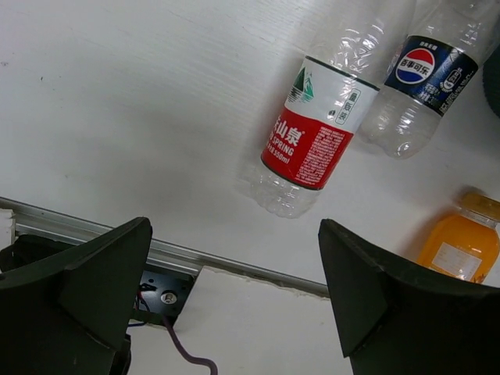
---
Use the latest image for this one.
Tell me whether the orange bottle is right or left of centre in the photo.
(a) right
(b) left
(a) right

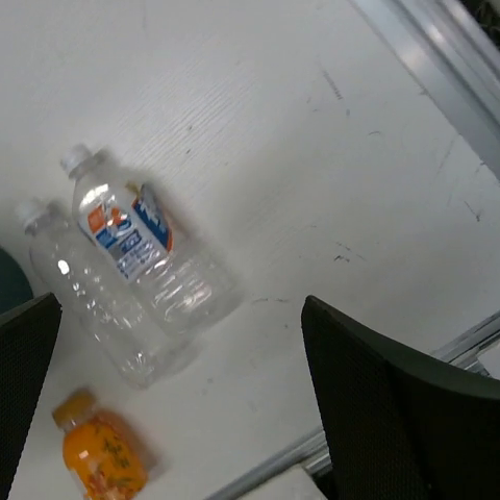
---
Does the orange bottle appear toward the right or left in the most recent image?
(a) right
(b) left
(b) left

